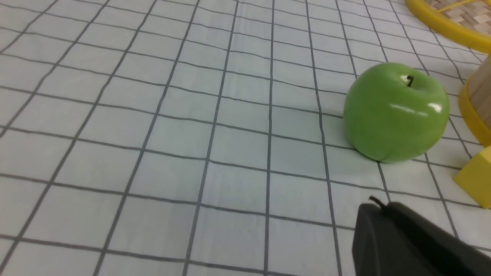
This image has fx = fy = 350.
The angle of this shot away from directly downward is 45 degrees.
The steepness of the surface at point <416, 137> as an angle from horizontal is 79 degrees.
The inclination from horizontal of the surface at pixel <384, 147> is 83 degrees.
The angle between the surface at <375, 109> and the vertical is 20 degrees.
